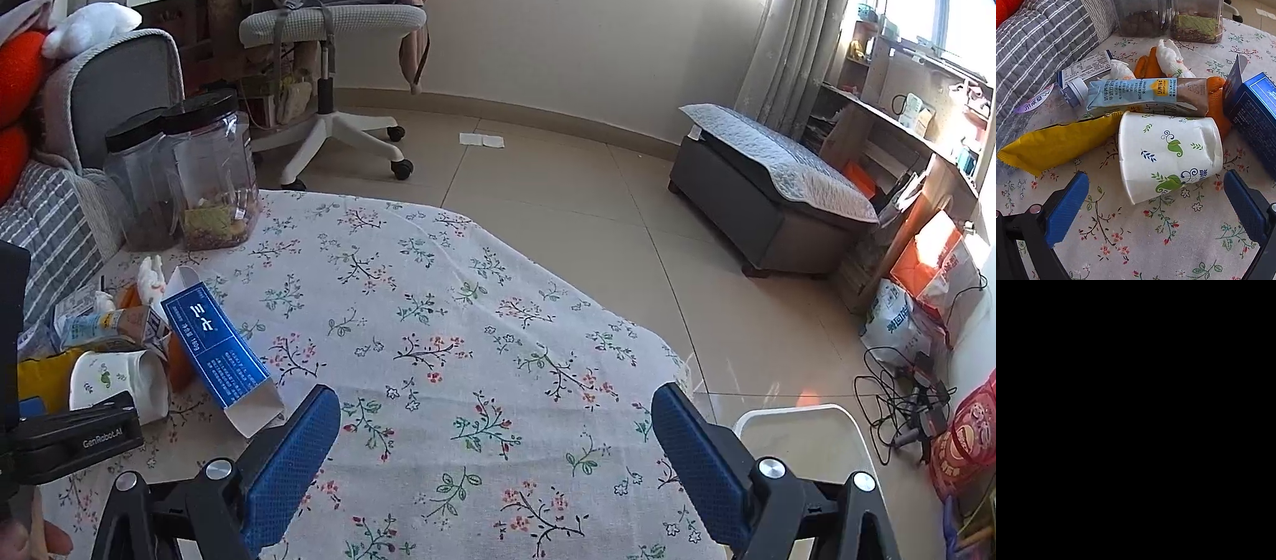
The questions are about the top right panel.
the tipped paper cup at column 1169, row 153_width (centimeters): 8
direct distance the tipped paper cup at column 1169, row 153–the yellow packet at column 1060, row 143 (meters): 0.10
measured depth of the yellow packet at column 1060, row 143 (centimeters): 13
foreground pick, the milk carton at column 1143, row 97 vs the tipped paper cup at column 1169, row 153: tipped paper cup
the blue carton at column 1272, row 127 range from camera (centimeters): 12
